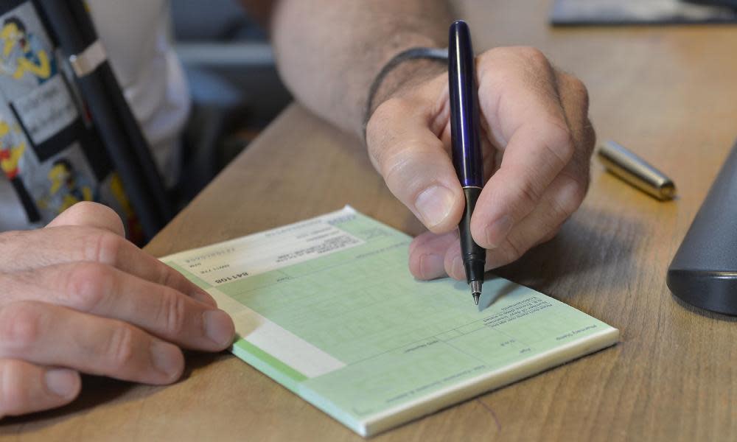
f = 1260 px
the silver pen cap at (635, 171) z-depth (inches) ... 24.1
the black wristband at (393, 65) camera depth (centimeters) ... 64.8
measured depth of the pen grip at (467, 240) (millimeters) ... 492
